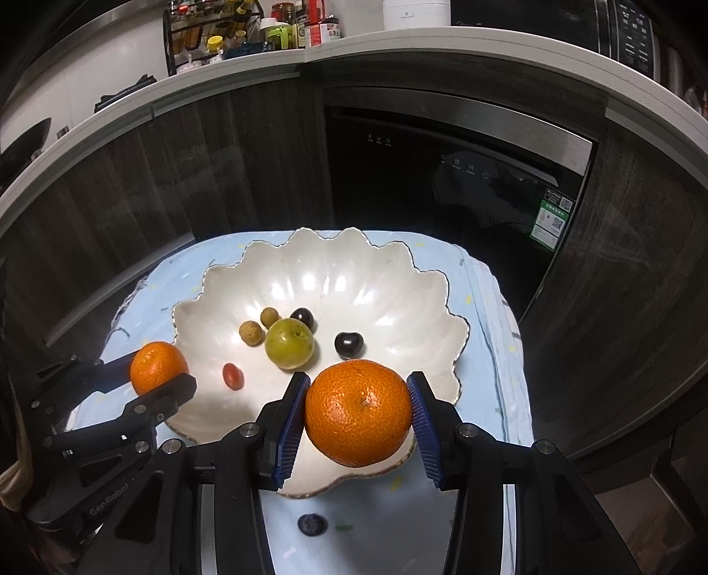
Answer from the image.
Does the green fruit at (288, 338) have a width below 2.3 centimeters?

Nope

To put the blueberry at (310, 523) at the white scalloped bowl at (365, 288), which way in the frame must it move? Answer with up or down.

Up

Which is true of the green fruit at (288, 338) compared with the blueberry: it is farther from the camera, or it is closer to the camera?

Farther

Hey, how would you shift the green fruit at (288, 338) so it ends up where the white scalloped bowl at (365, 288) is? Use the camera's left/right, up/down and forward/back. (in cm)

Right: 7.1 centimeters, then up: 4.9 centimeters, then forward: 7.1 centimeters

